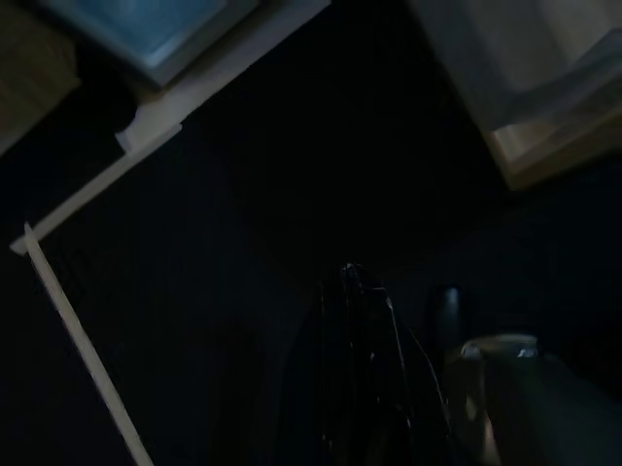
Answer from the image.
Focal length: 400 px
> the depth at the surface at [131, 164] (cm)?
Close to 71.9 cm.
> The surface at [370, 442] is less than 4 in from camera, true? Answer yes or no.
yes
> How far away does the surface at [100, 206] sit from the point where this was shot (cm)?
Roughly 72.6 cm.
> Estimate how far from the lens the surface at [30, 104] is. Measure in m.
0.781 m from the camera.
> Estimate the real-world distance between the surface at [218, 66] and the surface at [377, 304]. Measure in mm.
Just about 708 mm.
